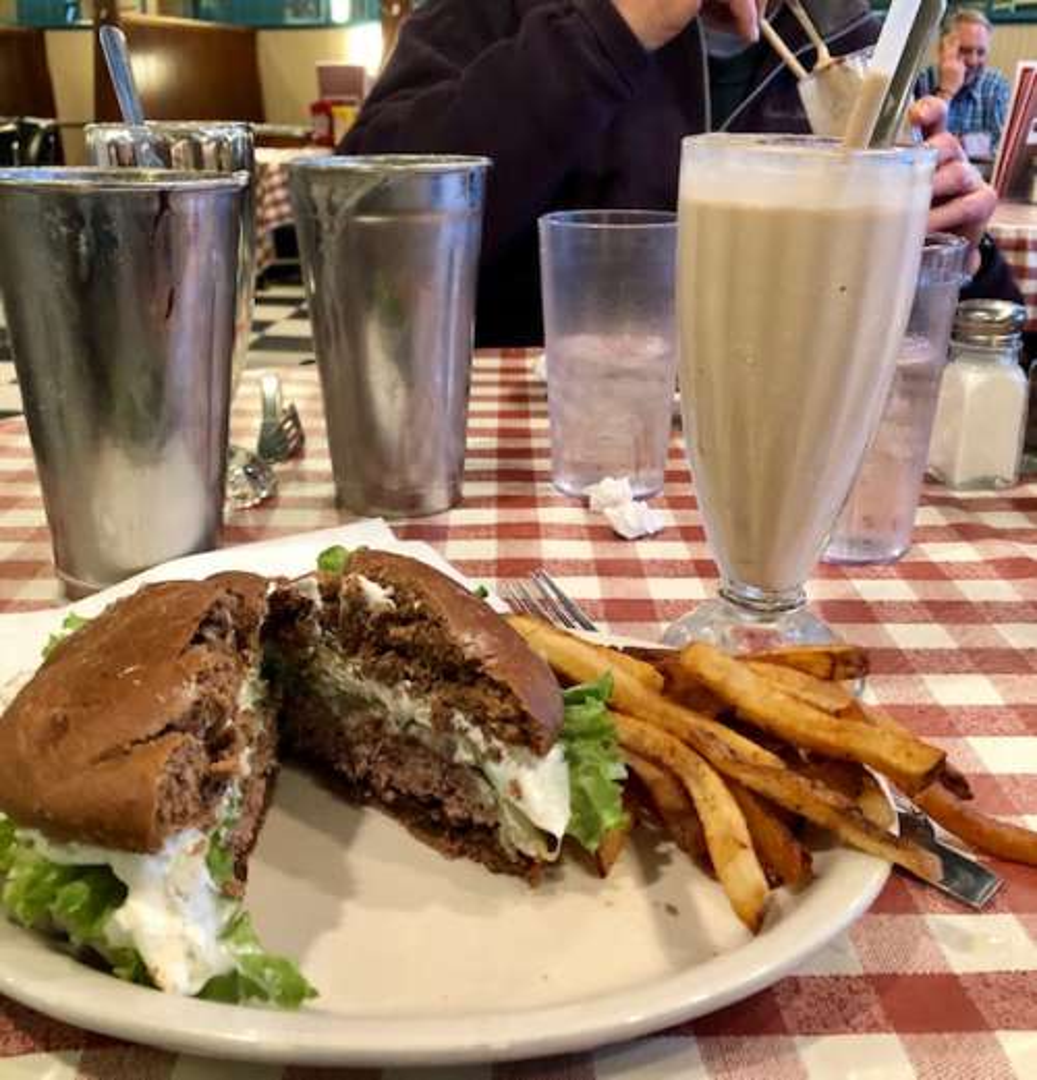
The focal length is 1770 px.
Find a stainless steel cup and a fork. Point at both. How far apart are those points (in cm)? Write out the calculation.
Stainless steel cup: at (390, 322), depth ≈ 73.7 cm
Fork: at (911, 819), depth ≈ 52.9 cm
Difference across the image ≈ 24.4 cm
Depth difference = 73.7 − 52.9 = 20.8 cm
Straight-line distance = √(difference across the image² + depth difference²) = √(24.4² + 20.8²) = 32.1 cm
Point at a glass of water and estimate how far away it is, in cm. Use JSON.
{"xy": [903, 417], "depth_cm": 71.4}
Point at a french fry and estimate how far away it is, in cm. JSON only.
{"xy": [627, 687], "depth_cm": 54.9}
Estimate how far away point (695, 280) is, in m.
0.621
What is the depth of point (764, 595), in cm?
65.5
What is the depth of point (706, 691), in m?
0.553
